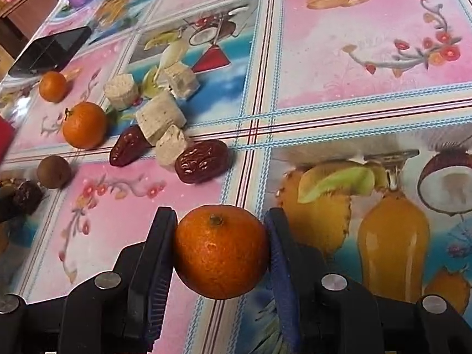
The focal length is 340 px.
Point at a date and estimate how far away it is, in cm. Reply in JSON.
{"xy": [205, 160], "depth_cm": 16.5}
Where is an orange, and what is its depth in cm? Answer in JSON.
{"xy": [220, 245], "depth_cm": 9.6}
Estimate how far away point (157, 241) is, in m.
0.095
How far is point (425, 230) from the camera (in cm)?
10.9
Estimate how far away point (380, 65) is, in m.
0.167
